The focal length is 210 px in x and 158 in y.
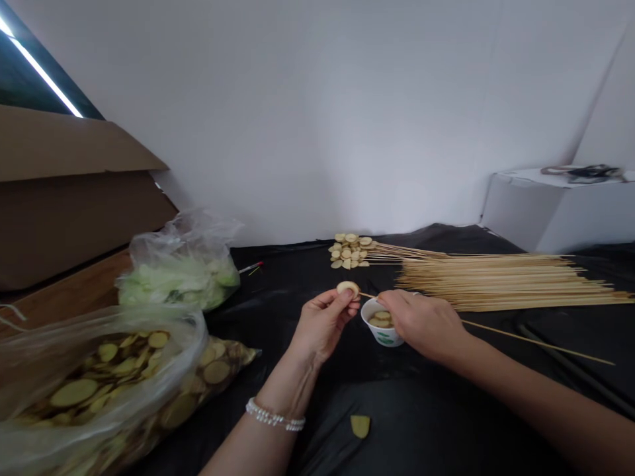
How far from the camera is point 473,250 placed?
0.487 m

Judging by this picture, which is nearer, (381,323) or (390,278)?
(381,323)

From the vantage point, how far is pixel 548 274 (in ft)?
1.111

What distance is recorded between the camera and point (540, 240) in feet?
1.325

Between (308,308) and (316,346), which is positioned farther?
(308,308)

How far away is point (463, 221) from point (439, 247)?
0.209m

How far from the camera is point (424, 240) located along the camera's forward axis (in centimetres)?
58.0

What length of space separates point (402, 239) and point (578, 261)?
0.388 m

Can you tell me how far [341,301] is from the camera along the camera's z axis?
278mm

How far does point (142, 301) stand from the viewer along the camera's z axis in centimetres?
39.4

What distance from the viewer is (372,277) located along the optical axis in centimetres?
47.3

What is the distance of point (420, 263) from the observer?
1.575 feet

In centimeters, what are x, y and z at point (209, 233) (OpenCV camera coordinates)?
(-22.5, -1.3, 48.2)

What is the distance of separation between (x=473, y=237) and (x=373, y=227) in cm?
30.4

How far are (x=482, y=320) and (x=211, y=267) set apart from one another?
22.23 inches

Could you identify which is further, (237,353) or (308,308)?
(237,353)

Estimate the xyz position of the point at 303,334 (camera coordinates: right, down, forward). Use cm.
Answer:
(-1.6, 15.9, 25.8)

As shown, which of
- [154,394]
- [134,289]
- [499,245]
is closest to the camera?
[154,394]

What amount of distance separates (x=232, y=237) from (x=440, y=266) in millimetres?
478

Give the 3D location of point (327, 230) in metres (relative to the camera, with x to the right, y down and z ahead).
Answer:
(0.038, -0.033, 0.708)

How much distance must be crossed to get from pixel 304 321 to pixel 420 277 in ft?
0.947

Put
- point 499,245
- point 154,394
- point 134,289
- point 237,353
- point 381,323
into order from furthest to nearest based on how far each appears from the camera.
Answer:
point 499,245 > point 134,289 > point 237,353 > point 381,323 > point 154,394

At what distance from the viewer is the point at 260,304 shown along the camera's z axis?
1.602 ft
